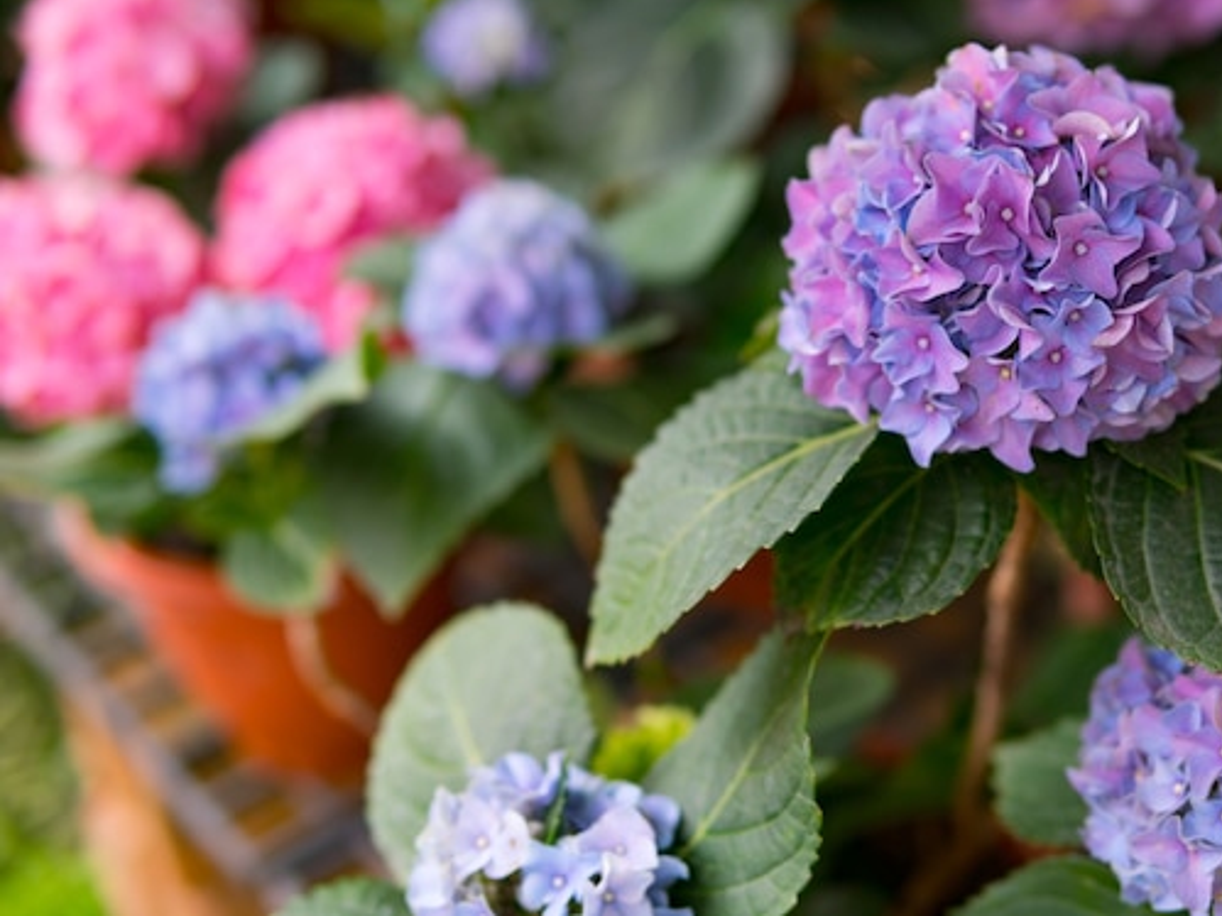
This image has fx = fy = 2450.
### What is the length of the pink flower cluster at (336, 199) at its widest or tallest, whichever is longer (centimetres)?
14.2 cm

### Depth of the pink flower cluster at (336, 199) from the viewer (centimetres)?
120.7 cm

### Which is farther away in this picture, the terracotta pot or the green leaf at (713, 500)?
the terracotta pot

